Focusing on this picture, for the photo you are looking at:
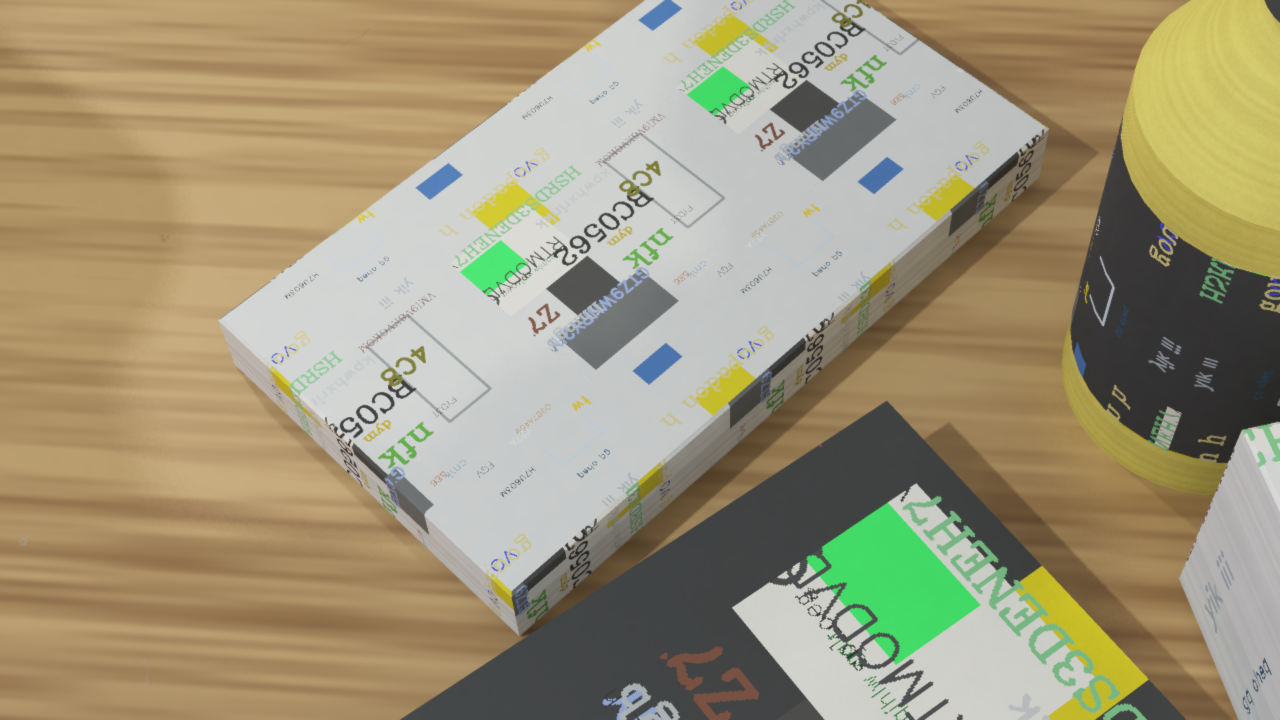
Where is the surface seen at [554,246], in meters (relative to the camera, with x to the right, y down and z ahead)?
(-0.021, -0.027, 0.479)

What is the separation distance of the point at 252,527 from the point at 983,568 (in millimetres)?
169

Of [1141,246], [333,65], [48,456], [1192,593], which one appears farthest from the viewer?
[333,65]

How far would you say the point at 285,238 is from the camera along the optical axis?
0.510 m

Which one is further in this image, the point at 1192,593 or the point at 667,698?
the point at 1192,593

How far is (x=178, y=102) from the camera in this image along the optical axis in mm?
536

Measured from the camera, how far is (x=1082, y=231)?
50.2 cm

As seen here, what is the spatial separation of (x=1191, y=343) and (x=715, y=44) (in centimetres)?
15.8

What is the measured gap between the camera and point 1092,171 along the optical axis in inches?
20.16

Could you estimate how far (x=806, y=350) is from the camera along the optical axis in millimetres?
466

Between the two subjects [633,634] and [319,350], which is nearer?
[633,634]

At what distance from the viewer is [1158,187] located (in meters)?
0.391

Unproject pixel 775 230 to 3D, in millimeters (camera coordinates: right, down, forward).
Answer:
(33, -31, 479)

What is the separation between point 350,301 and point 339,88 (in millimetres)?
89

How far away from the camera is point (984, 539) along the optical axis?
430 mm

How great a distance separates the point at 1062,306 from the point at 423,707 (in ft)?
0.618

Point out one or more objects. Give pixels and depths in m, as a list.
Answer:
- box (628,275): 0.473 m

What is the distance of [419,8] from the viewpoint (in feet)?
1.810
